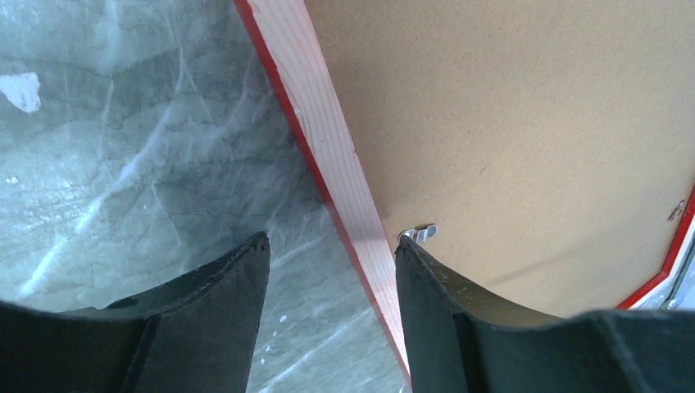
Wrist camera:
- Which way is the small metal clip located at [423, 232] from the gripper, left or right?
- Right.
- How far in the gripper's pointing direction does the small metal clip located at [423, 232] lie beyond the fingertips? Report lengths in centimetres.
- ~1.9 centimetres.
